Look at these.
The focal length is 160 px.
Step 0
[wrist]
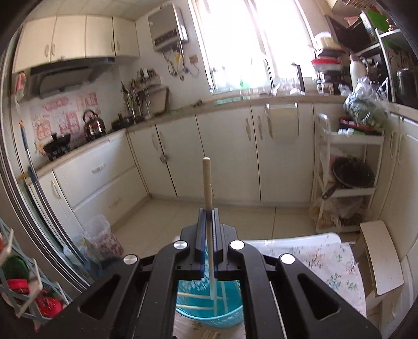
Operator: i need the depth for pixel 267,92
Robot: ~111 centimeters
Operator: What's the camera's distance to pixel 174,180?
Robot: ~134 centimeters
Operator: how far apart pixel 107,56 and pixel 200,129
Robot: ~125 centimeters
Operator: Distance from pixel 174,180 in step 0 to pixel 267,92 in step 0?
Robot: ~107 centimeters
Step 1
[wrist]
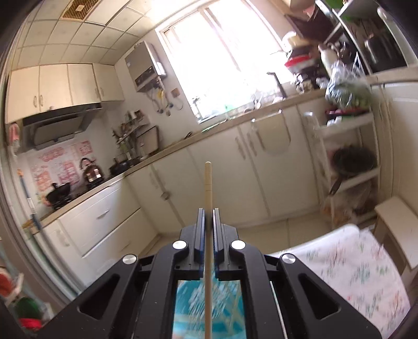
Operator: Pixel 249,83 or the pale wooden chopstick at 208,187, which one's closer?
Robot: the pale wooden chopstick at 208,187
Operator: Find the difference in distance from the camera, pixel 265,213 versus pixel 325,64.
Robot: ~45 centimeters
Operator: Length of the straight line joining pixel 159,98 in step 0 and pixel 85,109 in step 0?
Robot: ~89 centimeters
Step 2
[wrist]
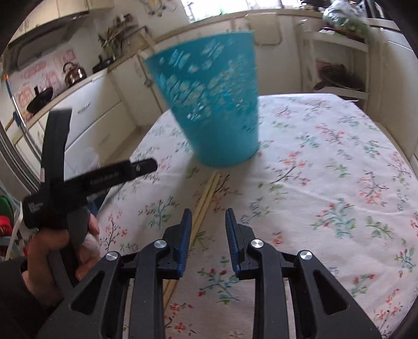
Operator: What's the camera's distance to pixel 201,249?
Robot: ~14 centimeters
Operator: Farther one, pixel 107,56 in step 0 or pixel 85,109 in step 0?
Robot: pixel 85,109 in step 0
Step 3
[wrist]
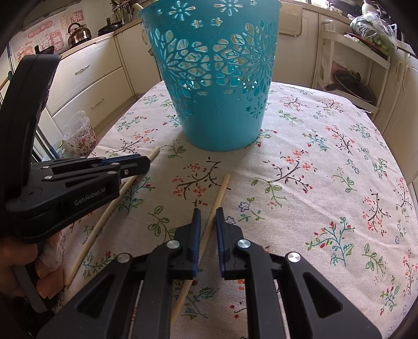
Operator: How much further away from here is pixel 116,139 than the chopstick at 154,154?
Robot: ~3 centimeters
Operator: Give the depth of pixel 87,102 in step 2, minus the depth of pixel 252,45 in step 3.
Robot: 82 centimeters
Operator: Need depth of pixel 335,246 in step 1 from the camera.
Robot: ~26 centimeters
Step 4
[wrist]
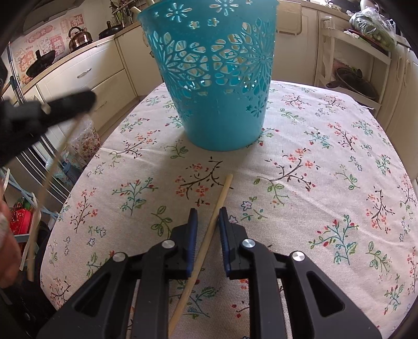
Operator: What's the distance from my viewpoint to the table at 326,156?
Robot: ~15 centimeters
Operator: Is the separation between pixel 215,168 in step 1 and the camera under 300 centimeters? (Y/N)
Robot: Y
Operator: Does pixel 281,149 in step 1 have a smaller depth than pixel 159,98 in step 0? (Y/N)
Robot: Y
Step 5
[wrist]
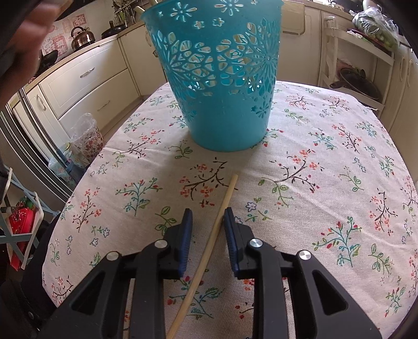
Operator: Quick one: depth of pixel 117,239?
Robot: ~12 centimeters
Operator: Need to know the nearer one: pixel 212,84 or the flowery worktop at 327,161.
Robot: pixel 212,84
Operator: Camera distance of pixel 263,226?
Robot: ~12 centimeters
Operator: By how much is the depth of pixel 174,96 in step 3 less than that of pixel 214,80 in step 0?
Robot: 125 centimeters
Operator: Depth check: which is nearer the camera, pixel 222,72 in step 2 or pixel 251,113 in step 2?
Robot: pixel 222,72 in step 2
